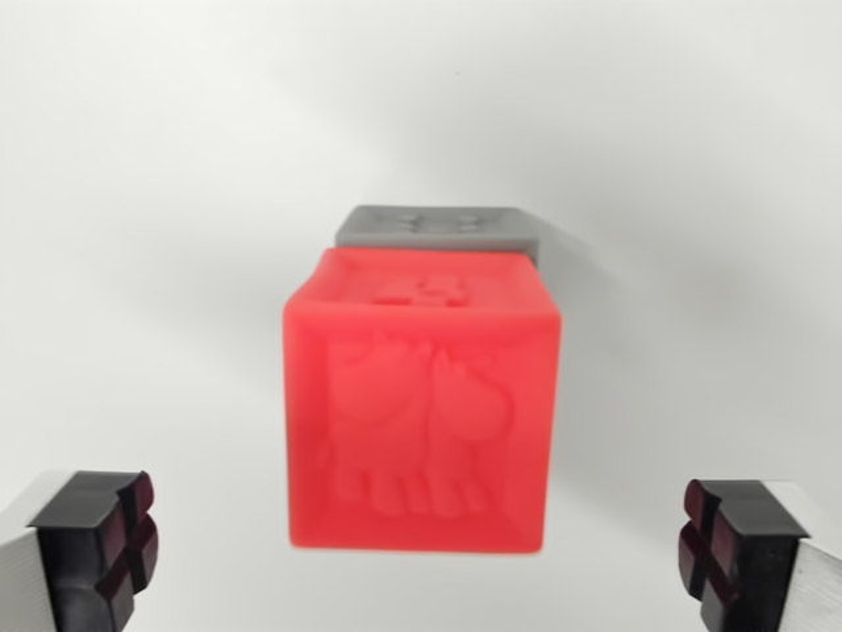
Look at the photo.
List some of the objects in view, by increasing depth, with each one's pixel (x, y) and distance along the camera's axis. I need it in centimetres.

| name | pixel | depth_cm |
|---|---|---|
| red toy block | [420, 386] | 13.4 |
| gray toy block | [394, 227] | 19.2 |

